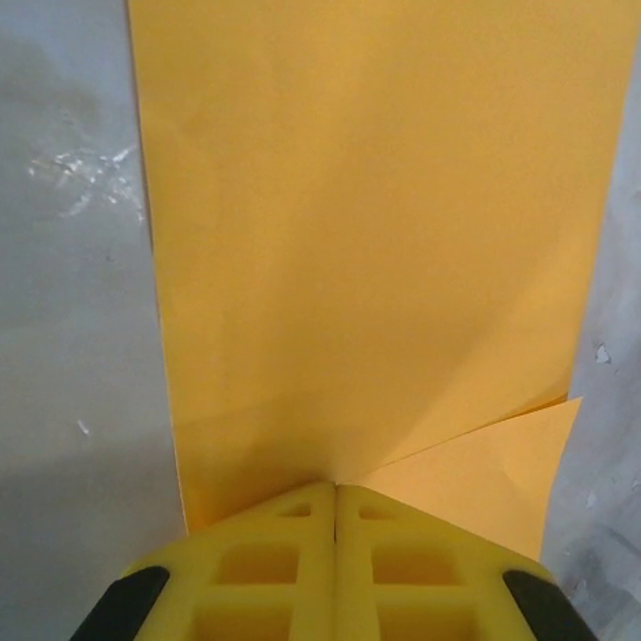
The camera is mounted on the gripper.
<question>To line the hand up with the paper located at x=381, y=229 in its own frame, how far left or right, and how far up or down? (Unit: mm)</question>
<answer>Right by 7 millimeters, up by 46 millimeters</answer>
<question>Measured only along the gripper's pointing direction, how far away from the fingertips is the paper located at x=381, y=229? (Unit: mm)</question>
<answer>14 millimeters</answer>
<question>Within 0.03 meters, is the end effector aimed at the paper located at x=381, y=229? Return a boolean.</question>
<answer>False</answer>
